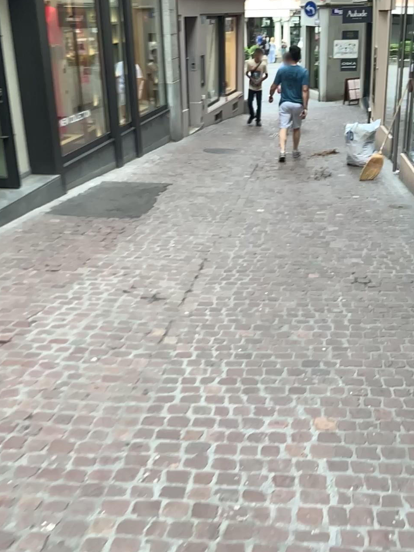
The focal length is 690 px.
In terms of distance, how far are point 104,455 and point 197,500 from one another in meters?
0.52

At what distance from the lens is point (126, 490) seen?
2.61 m

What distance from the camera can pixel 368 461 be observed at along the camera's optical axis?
270cm

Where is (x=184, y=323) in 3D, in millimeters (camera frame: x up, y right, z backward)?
(-292, -137, -4278)

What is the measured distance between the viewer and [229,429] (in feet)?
9.91

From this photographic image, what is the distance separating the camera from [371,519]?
2.37 m

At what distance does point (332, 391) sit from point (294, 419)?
34cm

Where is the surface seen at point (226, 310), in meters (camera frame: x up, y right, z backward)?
(-0.22, 0.13, -4.46)

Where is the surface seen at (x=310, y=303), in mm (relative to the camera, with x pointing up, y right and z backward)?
(-182, 676, -4484)

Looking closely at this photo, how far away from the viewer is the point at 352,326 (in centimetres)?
407

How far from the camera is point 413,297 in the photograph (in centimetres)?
447

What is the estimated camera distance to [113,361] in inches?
148

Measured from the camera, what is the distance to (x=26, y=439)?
300 cm

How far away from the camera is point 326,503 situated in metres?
2.47
